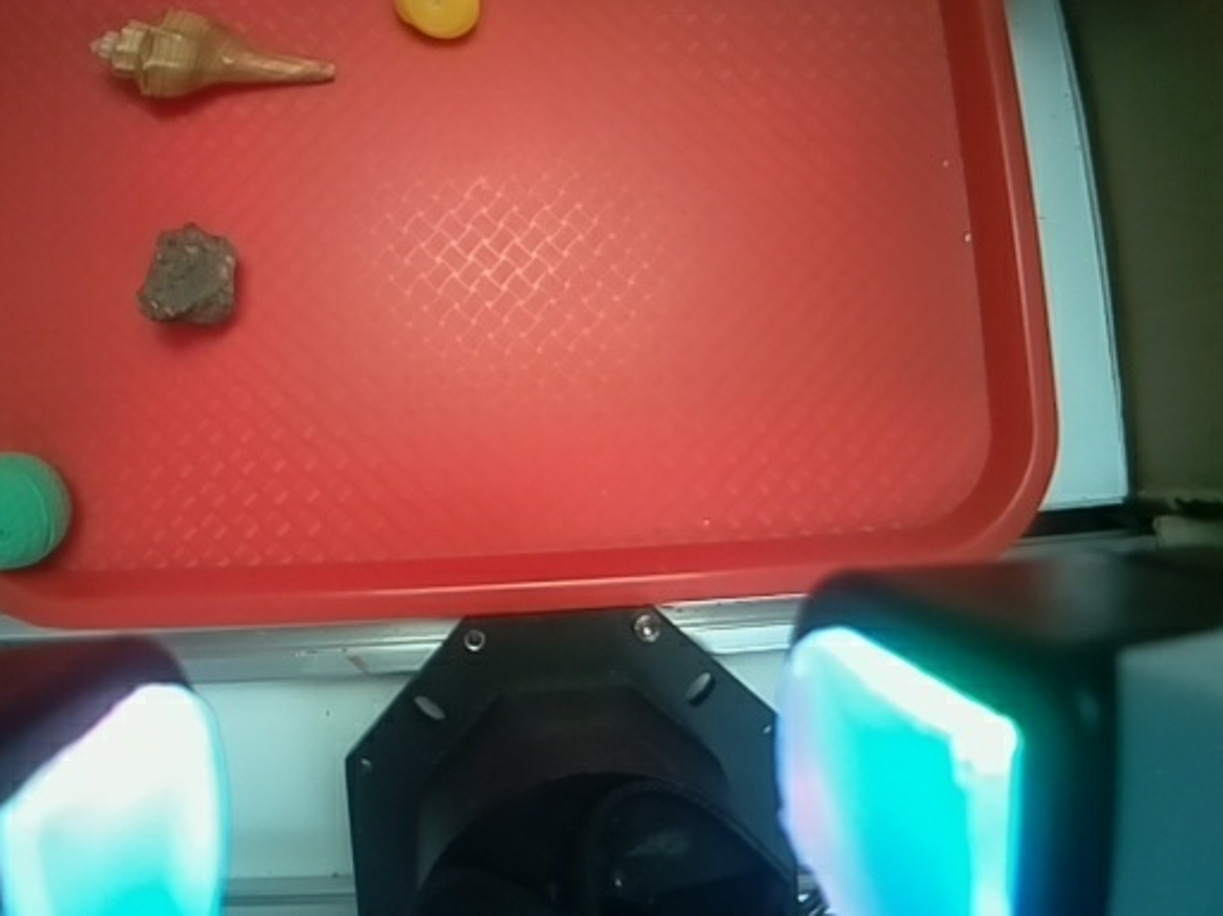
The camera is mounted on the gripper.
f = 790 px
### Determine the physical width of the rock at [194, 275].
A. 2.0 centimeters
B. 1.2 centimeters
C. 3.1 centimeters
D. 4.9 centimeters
C

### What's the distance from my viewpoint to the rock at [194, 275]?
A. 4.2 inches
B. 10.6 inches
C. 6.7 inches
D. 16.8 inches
B

